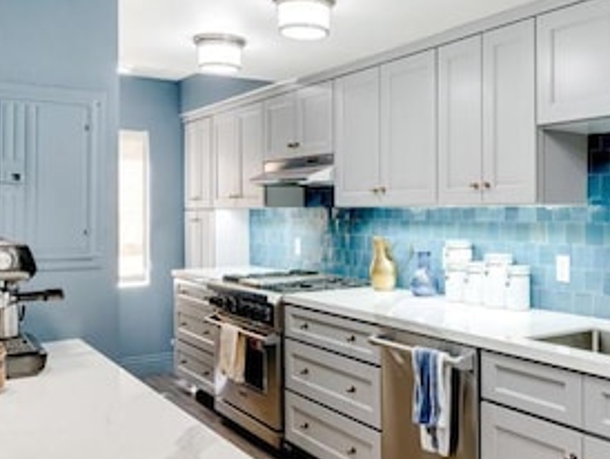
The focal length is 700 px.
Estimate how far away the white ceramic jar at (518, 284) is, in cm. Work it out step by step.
Edge pixels: (518, 264), (518, 310)
Real size ~ 21.9 cm
Apparent size = 310 - 264 = 46 px
Distance from the camera = focal length * real size / apparent size = 700 * 21.9 / 46 = 333.3 cm
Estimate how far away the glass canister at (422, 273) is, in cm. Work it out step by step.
Edge pixels: (418, 250), (425, 296)
Real size ~ 25.9 cm
Apparent size = sqrt((425 - 418)**2 + (296 - 250)**2) = 47 px
Distance from the camera = focal length * real size / apparent size = 700 * 25.9 / 47 = 385.7 cm
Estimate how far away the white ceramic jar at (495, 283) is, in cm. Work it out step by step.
Edge pixels: (498, 252), (495, 307)
Real size ~ 26.5 cm
Apparent size = sqrt((498 - 495)**2 + (307 - 252)**2) = 55 px
Distance from the camera = focal length * real size / apparent size = 700 * 26.5 / 55 = 337.3 cm
